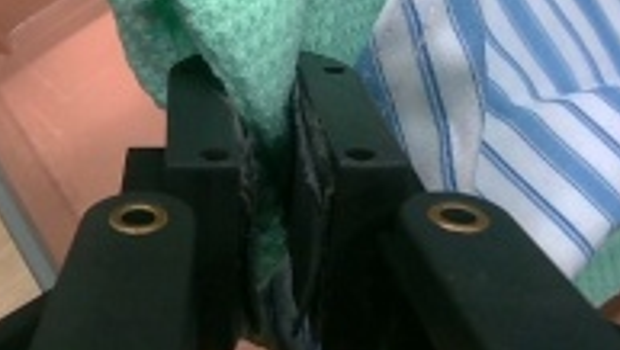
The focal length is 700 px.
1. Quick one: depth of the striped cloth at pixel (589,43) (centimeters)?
13.9 centimeters from the camera.
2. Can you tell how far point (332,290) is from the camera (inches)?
Its depth is about 3.4 inches.
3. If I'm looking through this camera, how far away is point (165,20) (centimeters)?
9.9 centimeters.
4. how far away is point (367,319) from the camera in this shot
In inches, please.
I'd say 3.5 inches.
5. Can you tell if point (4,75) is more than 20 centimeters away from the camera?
Yep.
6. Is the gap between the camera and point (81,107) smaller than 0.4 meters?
Yep.
